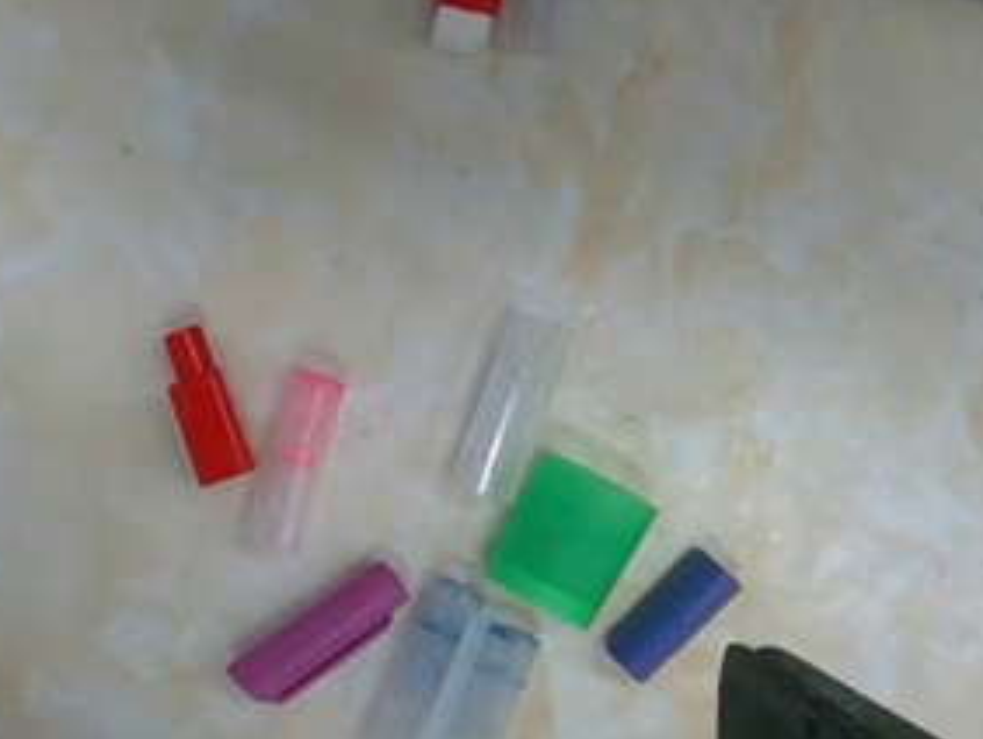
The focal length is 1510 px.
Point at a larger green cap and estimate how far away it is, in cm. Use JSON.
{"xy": [576, 521], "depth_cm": 31.5}
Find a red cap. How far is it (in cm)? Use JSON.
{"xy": [207, 416], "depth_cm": 32.1}
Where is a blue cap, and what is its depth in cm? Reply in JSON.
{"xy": [691, 590], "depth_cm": 31.9}
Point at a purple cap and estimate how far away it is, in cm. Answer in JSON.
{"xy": [332, 632], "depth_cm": 32.6}
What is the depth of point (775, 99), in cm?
31.6
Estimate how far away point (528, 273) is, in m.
0.324
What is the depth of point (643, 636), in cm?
32.1
